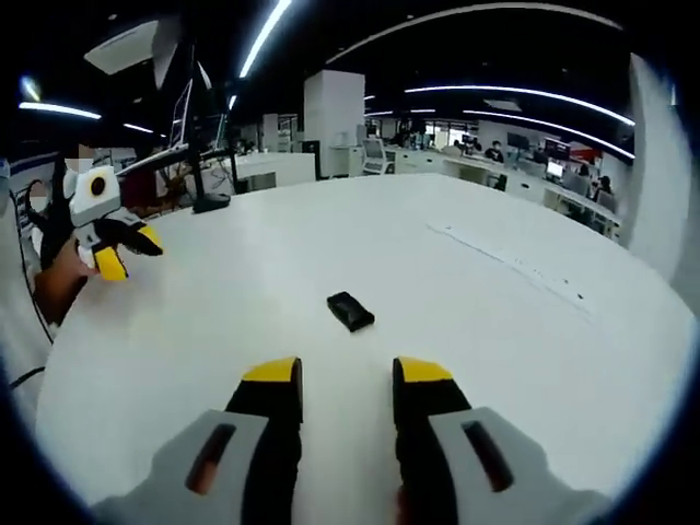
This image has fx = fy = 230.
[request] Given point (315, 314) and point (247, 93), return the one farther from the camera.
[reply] point (247, 93)
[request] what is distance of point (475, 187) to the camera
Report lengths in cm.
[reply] 70
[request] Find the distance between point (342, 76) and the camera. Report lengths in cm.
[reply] 365
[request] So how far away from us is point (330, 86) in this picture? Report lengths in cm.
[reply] 369
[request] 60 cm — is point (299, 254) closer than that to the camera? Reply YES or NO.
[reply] YES
